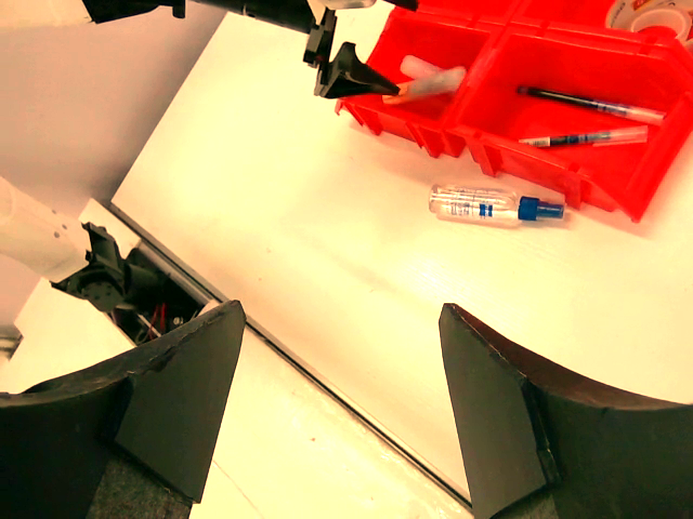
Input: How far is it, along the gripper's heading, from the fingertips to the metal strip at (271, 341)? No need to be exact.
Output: 0.17 m.
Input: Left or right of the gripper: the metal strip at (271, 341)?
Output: Left.
